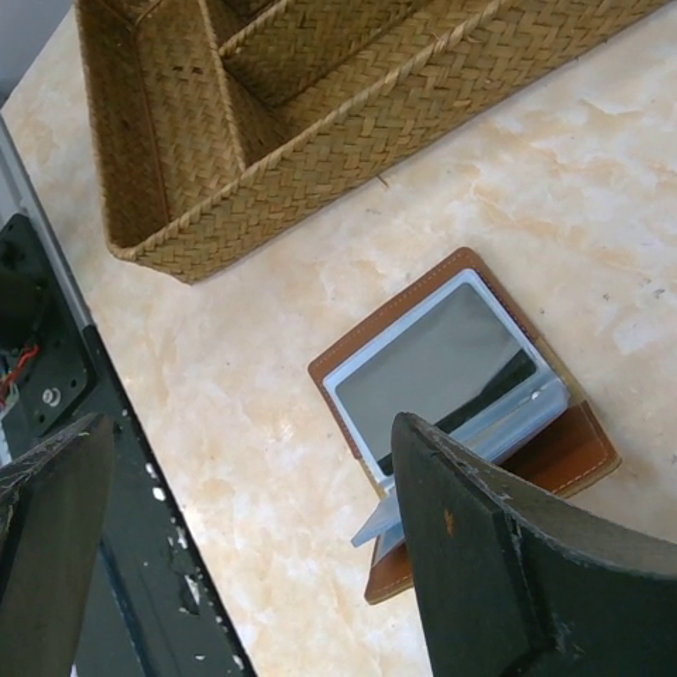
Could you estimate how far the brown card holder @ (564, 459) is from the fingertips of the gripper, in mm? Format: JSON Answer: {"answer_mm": 161}
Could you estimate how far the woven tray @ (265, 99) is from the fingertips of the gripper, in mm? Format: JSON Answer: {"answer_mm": 281}
